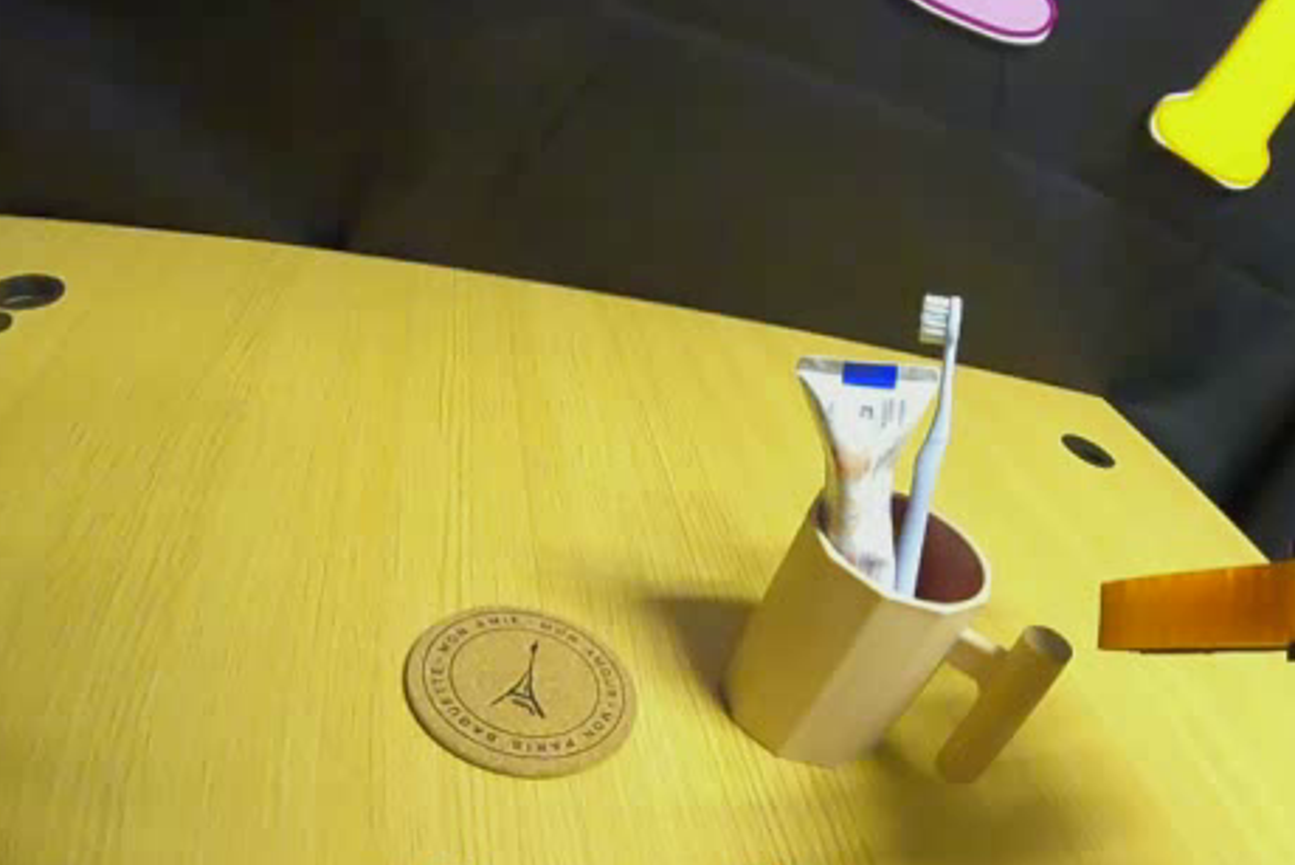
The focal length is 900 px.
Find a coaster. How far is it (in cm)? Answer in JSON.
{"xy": [519, 694], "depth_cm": 33.1}
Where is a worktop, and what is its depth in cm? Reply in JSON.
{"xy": [12, 638], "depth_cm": 27.5}
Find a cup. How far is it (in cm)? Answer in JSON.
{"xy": [840, 666], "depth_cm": 31.4}
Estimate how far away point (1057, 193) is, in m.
0.63
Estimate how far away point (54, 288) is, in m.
0.47
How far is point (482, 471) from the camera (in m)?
0.45
